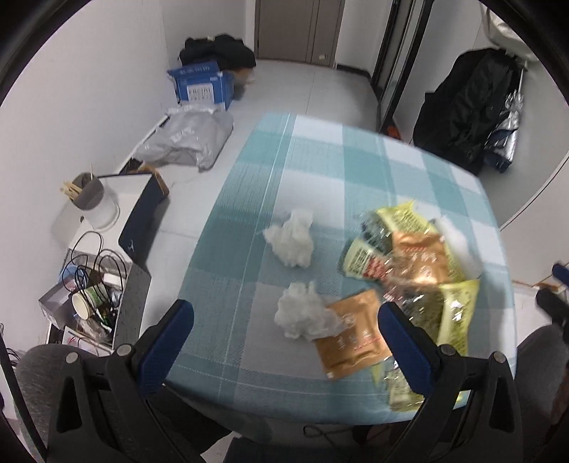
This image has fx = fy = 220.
**Question:** distance camera the spot at pixel 445,121
(Unit: centimetres) Round it. Tell me briefly.
**Answer:** Somewhere near 37 cm.

**Question:** How far is the checked table at 312,149 from the brown sachet at 350,333? (Unit: centimetres) Round it. Tell me briefly.
**Answer:** Estimated: 23 cm.

**Question:** am i right that the spot at pixel 207,151 is further from camera than the brown sachet at 350,333
Reply YES or NO.
**Answer:** YES.

**Question:** What distance is the checked table at 312,149 from the camera at? (Unit: centimetres) Round it. Tell me briefly.
**Answer:** I'd estimate 28 cm.

**Question:** Need to know how much deeper the spot at pixel 201,83 is than the spot at pixel 413,317. (Unit: centimetres) Round it. Tell me briefly.
**Answer:** Around 72 cm, I think.

**Question:** Report the depth value at the spot at pixel 352,368. (Unit: centimetres) Round it. Tell me briefly.
**Answer:** Depth: 15 cm.

**Question:** Please estimate how far the spot at pixel 352,368 lies from the spot at pixel 201,83. (Unit: centimetres) Round it. Tell me briefly.
**Answer:** Straight line: 129 cm.

